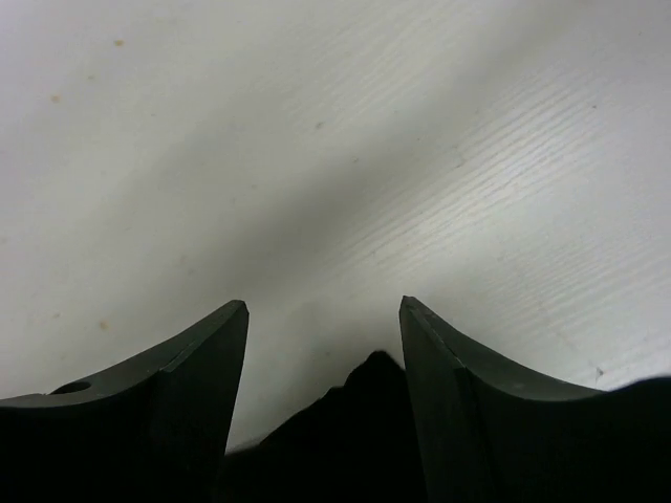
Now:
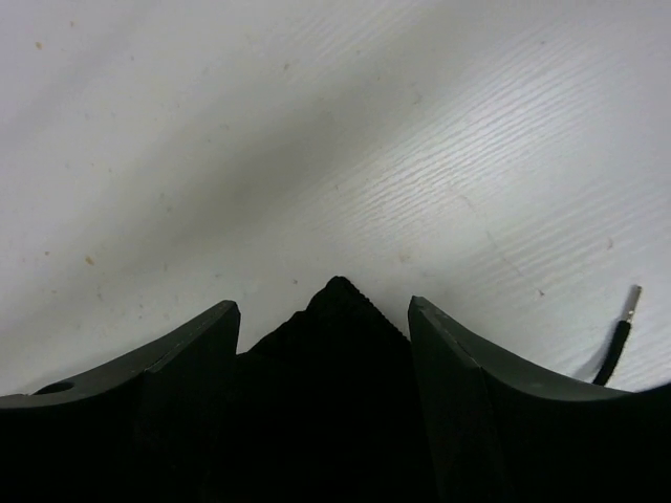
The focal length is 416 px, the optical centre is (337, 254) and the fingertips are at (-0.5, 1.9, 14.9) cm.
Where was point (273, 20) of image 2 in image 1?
[304, 76]
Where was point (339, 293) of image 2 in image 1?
[376, 365]
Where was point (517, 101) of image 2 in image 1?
[569, 166]
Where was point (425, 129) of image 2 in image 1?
[469, 194]
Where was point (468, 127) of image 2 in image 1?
[516, 193]
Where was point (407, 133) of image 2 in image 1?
[450, 198]
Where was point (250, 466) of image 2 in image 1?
out of view
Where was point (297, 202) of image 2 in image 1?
[331, 268]
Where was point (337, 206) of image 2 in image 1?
[375, 274]
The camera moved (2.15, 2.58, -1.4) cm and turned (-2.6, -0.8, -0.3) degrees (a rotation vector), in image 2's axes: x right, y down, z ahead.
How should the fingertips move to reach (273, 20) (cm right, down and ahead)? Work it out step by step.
Match in image 1: (304, 76)
Lens distortion: small
Corrected for the turn = (304, 76) rotated by (2.6, 0.8, 0.3) degrees = (310, 53)
Disparity in x = 310 − 273 = 37 px
Pixels from centre = 310 − 337 = -27 px
Depth = (focal length × move right − pixels from centre × move ahead) ÷ disparity = (416 × 2.15 − (-27) × (-1.4)) ÷ 37 = (894.4 − 37.8) ÷ 37 = 856.6 ÷ 37 = 23.2 cm
Right of the camera ≈ -3.6 cm
Down from the camera ≈ -13.3 cm
From the fingertips = (right, down, depth) − fingertips = (-3.6, -13.3, 23.2) − (-0.5, 1.9, 14.9) = (-3.1, -15.2, 8.3) cm
If I closed now, would that point be between the fingertips? no
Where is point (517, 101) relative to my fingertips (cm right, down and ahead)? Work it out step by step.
Match in image 1: (569, 166)
Lens distortion: small
Corrected for the turn = (569, 166) rotated by (2.6, 0.8, 0.3) degrees = (580, 147)
Disparity in x = 580 − 517 = 63 px
Pixels from centre = 580 − 337 = 243 px
Depth = (focal length × move right − pixels from centre × move ahead) ÷ disparity = (416 × 2.15 − 243 × (-1.4)) ÷ 63 = (894.4 − (-340.2)) ÷ 63 = 1234.6 ÷ 63 = 19.6 cm
Right of the camera = (x − centre x) × depth ÷ focal length = (517 − 337) × 19.6 ÷ 416 = 8.5 cm
Down from the camera = (y − centre y) × depth ÷ focal length = (101 − 254) × 19.6 ÷ 416 = -7.2 cm
From the fingertips = (right, down, depth) − fingertips = (8.5, -7.2, 19.6) − (-0.5, 1.9, 14.9) = (9.0, -9.1, 4.7) cm
If I closed now, would that point be between the fingertips? no
